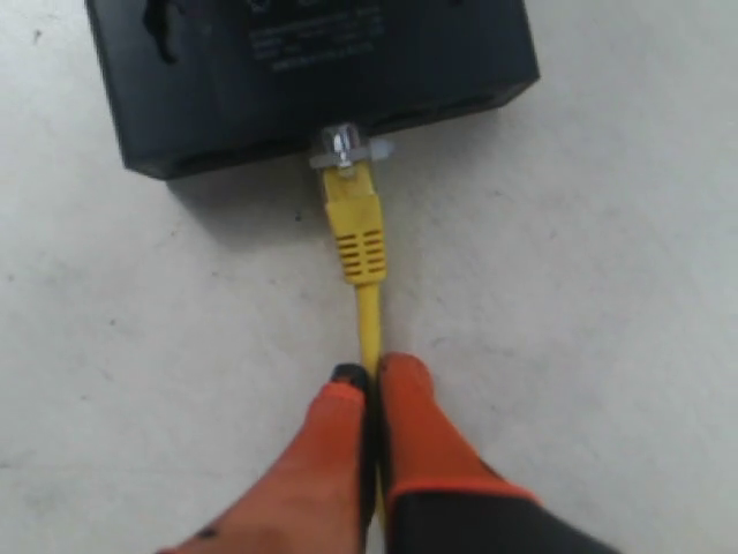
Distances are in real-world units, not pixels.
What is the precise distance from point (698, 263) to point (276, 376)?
0.107 m

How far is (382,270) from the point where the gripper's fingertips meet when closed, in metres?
0.030

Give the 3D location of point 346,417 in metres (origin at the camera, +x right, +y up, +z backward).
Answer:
(-0.003, -0.026, -0.092)

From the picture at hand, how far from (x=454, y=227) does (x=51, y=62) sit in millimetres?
99

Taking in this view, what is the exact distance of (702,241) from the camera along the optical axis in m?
0.142

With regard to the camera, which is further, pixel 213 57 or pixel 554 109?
pixel 554 109

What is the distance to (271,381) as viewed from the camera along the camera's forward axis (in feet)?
0.440

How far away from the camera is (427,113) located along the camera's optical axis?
0.390 ft

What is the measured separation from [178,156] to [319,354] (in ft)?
0.188

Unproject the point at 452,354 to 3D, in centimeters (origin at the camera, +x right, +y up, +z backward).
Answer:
(2.1, -2.4, -13.7)

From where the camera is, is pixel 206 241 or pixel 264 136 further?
pixel 206 241

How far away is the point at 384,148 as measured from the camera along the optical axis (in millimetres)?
117

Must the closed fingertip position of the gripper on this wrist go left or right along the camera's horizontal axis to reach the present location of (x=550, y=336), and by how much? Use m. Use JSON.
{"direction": "right", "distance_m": 0.043}

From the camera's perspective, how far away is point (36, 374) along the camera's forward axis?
130 millimetres

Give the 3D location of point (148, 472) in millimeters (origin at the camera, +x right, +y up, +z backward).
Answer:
(-51, -51, -132)

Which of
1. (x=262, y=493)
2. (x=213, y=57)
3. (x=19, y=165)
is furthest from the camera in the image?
(x=19, y=165)

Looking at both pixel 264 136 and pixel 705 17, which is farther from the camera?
pixel 705 17

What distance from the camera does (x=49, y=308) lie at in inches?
5.11

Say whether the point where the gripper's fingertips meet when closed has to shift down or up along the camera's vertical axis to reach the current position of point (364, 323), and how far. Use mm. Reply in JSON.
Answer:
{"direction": "up", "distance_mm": 19}

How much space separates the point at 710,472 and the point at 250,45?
147 millimetres

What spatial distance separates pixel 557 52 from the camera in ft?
0.451

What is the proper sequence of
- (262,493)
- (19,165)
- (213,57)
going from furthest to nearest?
(19,165), (213,57), (262,493)

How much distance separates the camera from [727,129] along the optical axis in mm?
142

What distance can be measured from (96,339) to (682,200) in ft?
0.471

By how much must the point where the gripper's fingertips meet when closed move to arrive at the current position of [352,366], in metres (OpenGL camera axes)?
(-0.005, 0.011, 0.007)

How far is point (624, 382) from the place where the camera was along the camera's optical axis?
0.141m
